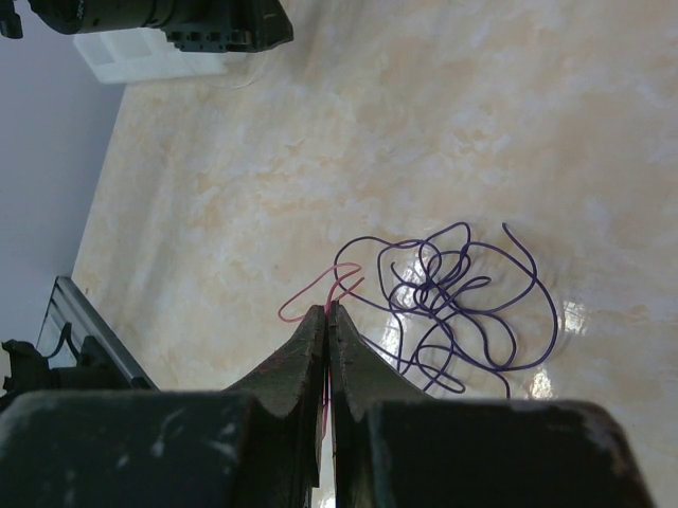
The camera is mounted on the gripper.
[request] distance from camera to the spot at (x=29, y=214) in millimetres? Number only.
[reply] 681
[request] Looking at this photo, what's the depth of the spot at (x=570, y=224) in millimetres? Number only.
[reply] 229
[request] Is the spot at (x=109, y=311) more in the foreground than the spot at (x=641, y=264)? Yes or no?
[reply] no
